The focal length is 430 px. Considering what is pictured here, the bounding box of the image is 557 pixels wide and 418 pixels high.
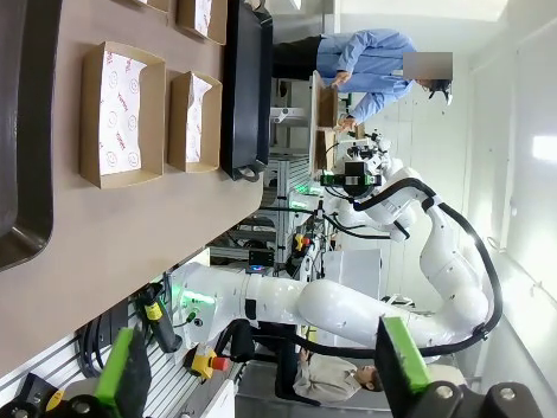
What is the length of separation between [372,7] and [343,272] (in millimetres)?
2693

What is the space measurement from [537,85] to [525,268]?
154.7 cm

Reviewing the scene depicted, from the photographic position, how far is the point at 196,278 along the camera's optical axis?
1.026 metres

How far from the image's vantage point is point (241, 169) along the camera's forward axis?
875 millimetres

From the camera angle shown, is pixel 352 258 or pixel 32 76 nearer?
pixel 32 76

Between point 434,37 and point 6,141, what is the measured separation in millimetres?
4716

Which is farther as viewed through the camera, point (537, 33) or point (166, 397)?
point (537, 33)

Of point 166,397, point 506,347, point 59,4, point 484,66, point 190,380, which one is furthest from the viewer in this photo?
point 484,66

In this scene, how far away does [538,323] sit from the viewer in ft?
9.364

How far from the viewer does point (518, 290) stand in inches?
130.87

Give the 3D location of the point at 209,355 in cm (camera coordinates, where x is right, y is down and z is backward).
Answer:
(-18.5, 39.6, -109.8)

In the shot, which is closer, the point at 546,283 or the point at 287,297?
the point at 287,297

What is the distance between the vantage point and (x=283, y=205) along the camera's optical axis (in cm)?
258.4

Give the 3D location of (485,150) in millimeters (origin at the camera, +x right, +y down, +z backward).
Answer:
(2329, -631, -4412)

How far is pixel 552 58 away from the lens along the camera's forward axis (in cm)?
268.9

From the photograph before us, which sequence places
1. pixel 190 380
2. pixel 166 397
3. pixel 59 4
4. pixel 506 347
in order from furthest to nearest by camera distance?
pixel 506 347 → pixel 190 380 → pixel 166 397 → pixel 59 4

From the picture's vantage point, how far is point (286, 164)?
260.3 centimetres

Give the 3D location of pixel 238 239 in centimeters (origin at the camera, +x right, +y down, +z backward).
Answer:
(-26.6, 20.8, -286.4)

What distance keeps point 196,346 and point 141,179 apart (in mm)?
717

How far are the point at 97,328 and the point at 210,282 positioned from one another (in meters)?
0.393

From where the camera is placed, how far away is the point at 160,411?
912mm

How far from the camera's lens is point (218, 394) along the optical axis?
3.864ft

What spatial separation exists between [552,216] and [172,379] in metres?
2.966
